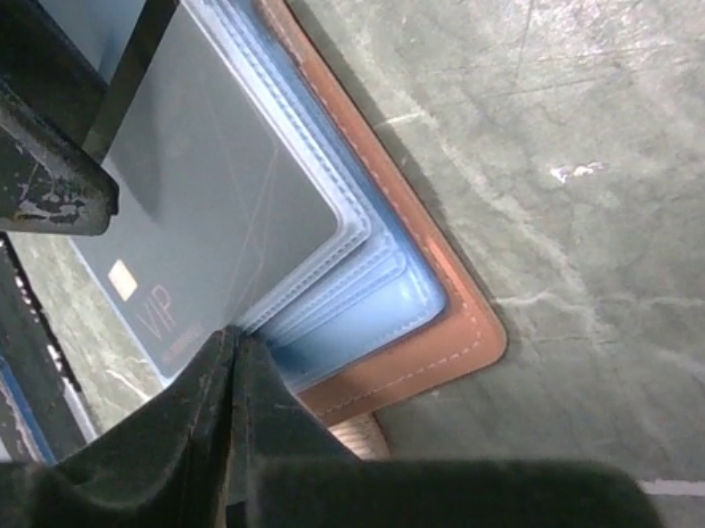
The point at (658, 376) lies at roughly 0.102 metres from the camera.
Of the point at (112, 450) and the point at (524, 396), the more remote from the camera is the point at (524, 396).
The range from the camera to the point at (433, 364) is 0.123 metres.
